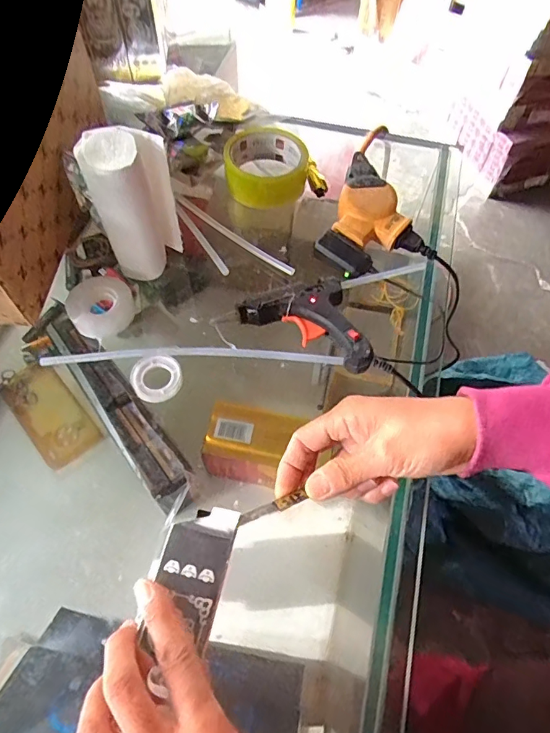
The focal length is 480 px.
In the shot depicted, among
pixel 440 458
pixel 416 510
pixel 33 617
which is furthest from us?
pixel 33 617

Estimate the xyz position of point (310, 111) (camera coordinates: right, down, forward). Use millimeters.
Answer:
(160, -1146, 2159)

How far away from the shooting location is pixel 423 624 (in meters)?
1.092

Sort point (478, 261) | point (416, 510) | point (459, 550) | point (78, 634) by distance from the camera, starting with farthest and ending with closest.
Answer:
1. point (478, 261)
2. point (459, 550)
3. point (78, 634)
4. point (416, 510)

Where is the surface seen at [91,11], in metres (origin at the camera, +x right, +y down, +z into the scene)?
(-0.206, -0.398, 0.538)

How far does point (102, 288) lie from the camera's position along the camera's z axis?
0.437 meters

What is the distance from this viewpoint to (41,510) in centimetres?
59.1

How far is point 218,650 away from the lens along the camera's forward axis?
48.7 cm

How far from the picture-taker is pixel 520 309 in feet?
5.021

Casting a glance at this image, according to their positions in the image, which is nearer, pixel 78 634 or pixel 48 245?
pixel 48 245

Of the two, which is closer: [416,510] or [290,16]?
[416,510]

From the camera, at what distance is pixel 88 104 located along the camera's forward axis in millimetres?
500

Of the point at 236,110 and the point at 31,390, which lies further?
the point at 31,390

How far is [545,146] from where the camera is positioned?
1.559 m

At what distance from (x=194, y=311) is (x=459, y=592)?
85.2 cm

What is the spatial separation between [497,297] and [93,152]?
1476 millimetres

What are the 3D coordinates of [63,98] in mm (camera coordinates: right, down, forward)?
(-200, -254, 454)

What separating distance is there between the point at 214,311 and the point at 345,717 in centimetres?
54.5

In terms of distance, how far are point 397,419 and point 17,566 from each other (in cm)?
50.3

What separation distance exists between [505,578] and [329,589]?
2.216ft

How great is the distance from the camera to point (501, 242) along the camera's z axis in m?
1.642

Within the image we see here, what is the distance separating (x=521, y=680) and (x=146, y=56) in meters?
0.886

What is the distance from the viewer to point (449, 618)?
42.22 inches
